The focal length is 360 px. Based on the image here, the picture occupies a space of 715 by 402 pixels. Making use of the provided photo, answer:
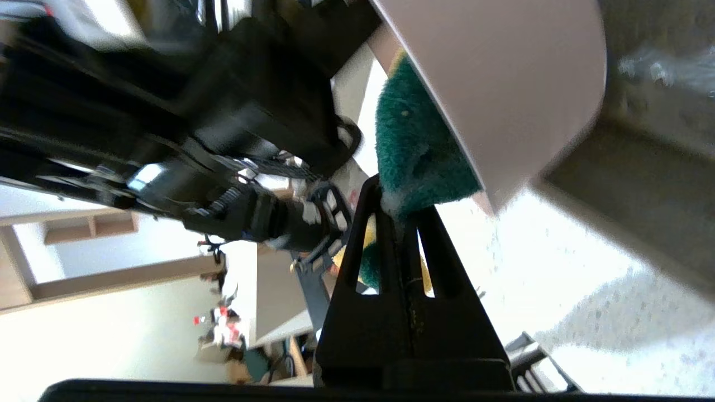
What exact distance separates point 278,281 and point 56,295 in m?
2.641

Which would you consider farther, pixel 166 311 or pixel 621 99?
pixel 166 311

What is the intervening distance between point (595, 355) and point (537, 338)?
0.042m

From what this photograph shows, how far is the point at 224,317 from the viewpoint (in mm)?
1658

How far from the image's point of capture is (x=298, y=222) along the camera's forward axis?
0.547 metres

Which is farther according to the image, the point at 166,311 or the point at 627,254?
the point at 166,311

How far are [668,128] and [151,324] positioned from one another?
391.4 cm

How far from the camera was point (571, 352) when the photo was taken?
235 mm

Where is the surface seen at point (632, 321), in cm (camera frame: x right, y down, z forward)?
(15.3, 6.6, 19.9)

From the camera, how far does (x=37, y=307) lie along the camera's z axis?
9.490 feet

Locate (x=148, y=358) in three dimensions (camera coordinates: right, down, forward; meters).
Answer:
(-2.049, 1.492, 3.408)

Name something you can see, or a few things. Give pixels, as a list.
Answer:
- bowl (503, 90)
- sponge (415, 156)

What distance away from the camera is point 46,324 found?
295.8 centimetres

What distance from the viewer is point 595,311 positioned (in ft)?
0.711

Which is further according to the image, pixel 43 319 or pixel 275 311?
pixel 43 319

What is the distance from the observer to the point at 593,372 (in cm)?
22.3

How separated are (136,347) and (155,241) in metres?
1.696

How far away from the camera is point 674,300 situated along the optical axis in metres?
0.180
